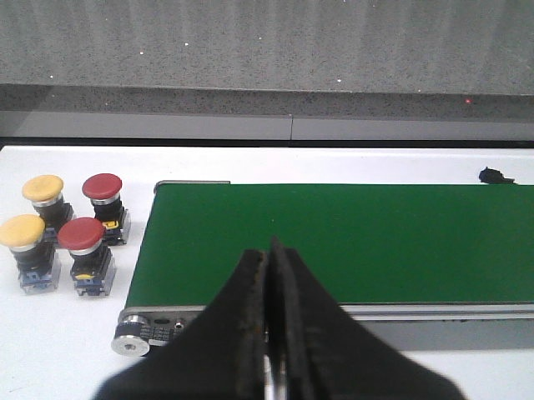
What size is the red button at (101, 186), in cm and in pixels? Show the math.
Physical span: about 3.7 cm
Edge pixels: (83, 186), (121, 186)
Span in pixels = 121 - 83 = 38 px
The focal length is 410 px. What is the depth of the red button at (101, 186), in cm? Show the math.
Distance = focal length * physical span / span in pixels = 410 * 3.7 / 38 = 39.9 cm
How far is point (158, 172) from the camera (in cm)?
55.7
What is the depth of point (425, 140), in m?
0.62
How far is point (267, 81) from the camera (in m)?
0.57
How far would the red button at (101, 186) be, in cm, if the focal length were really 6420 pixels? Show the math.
Distance = focal length * physical span / span in pixels = 6420 * 3.7 / 38 = 625.1 cm
